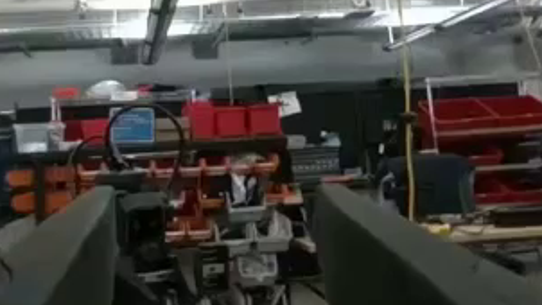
how far apart the surface at (x=227, y=189) and the surface at (x=43, y=270)
[feet]
It comes to 7.7 feet.
Which sits in front relative to the camera, the surface at (x=29, y=253) or the surface at (x=257, y=167)?
Closer: the surface at (x=29, y=253)
Give me the range from the camera to the surface at (x=257, y=257). [feet]
The surface at (x=257, y=257) sits about 7.9 feet away.
What depth would a depth sensor at the camera report for the surface at (x=43, y=270)? [feet]
0.2 feet, roughly.
Depth reading at the surface at (x=349, y=289)? [feet]
It's roughly 0.3 feet from the lens.
Less than 3.7 feet from the camera: is that where the surface at (x=149, y=130) is? (Y/N)
N
Work out how far the surface at (x=227, y=189) is from the camera's viewpoint. [feet]
The depth is 7.9 feet.
